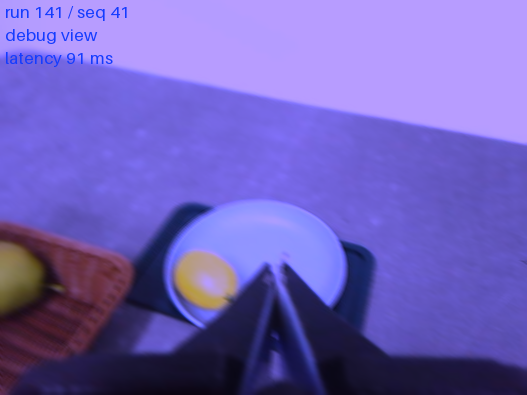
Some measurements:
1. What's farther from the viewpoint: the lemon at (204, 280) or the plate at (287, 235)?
The plate is further.
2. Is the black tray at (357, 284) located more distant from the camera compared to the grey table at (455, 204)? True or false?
false
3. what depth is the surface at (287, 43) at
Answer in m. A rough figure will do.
That's 0.74 m.
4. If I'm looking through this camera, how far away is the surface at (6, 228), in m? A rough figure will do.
Around 0.46 m.
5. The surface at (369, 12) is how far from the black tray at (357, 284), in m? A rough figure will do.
About 0.44 m.
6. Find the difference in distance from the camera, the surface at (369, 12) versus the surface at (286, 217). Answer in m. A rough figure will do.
It's 0.13 m deeper.
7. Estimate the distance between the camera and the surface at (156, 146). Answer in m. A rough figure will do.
Looks like 0.68 m.
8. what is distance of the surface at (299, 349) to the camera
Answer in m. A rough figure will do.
Roughly 0.09 m.
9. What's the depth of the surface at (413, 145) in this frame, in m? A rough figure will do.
Estimated at 0.70 m.
